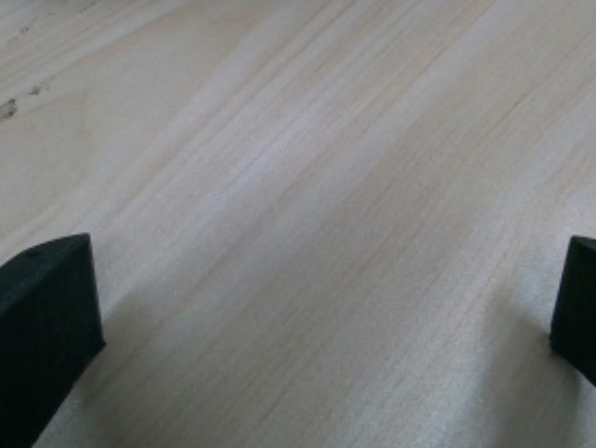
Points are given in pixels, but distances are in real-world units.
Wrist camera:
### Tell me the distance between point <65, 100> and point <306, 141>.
They're about 6.6 cm apart.

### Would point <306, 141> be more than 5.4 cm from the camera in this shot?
yes

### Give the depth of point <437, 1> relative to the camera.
Approximately 14.5 cm.

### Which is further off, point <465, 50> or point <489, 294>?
Point <465, 50> is the farther one.

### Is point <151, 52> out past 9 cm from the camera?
yes

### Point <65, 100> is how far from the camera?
Roughly 12.4 cm from the viewpoint.

